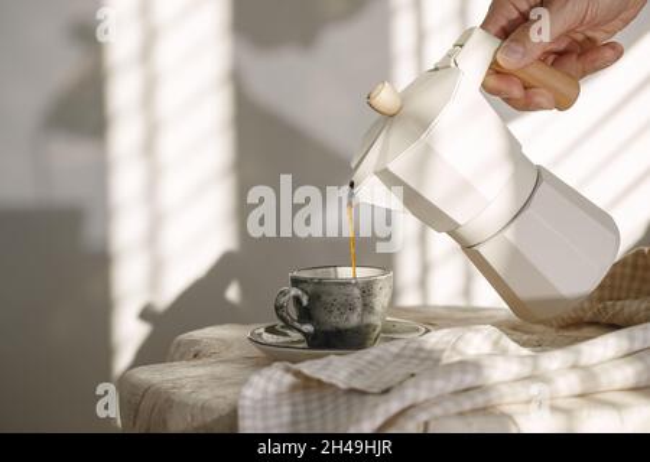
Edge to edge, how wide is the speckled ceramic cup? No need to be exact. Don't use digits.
Three inches.
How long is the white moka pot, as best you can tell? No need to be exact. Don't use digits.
Eight inches.
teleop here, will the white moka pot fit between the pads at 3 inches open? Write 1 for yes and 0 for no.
0
